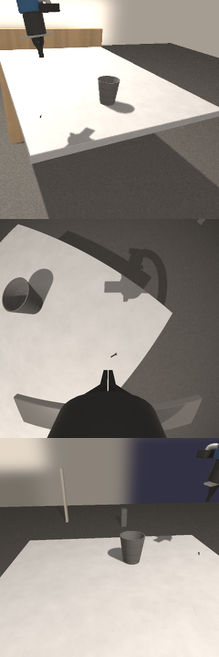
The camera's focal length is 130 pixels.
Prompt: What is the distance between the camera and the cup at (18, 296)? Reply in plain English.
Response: The range from the camera to the cup at (18, 296) is 0.292m.

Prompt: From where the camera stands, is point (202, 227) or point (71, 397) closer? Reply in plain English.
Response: Comparing point (202, 227) with point (71, 397), the nearer to the camera is point (71, 397).

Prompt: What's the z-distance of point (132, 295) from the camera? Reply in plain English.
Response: Point (132, 295) lies at roughly 0.348m from the camera.

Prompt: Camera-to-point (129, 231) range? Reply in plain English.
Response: Point (129, 231) has a depth from the camera of 1.229m.

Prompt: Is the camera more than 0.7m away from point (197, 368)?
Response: yep

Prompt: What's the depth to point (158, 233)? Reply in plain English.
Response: From the viewpoint of this photo, point (158, 233) is 1.245m away.

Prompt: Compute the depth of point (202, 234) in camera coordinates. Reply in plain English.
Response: Looking through the camera, point (202, 234) is about 1.302m away.

